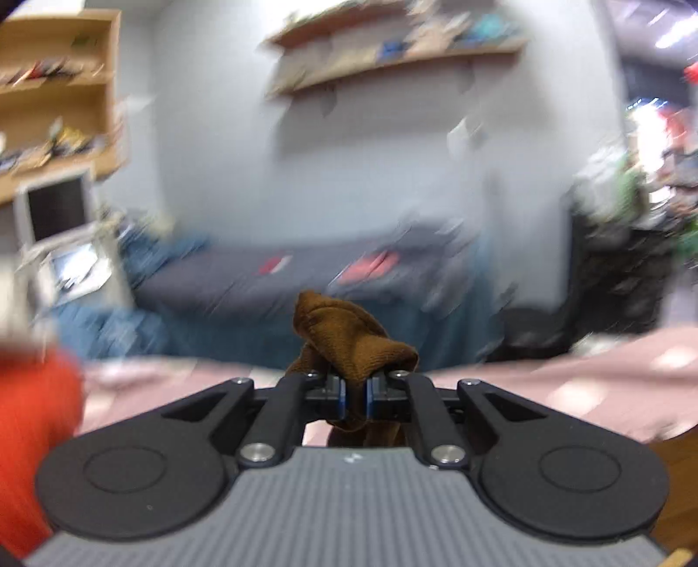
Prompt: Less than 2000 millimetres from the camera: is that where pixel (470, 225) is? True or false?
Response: true

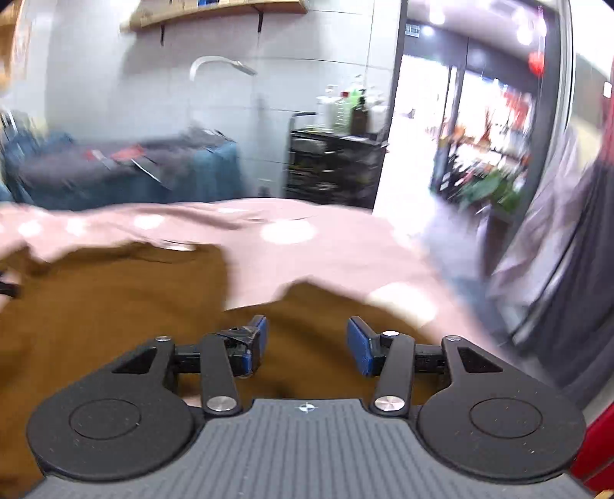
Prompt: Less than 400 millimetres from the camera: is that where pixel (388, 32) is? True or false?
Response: false

